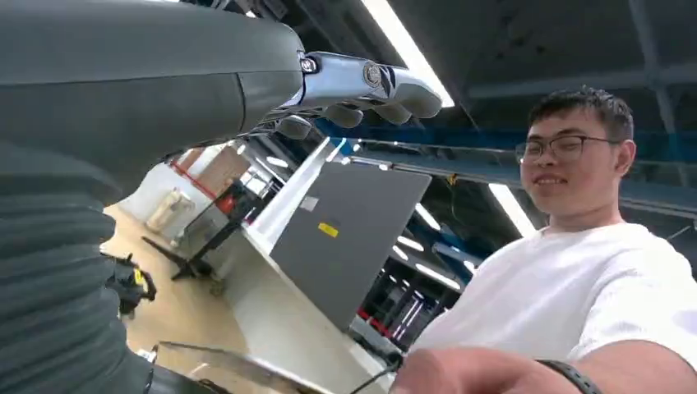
- Please tell me the depth of the surface at (375,367) as seen from the camera. (in centimeters) No need to be exact. Return JSON.
- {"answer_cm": 46}
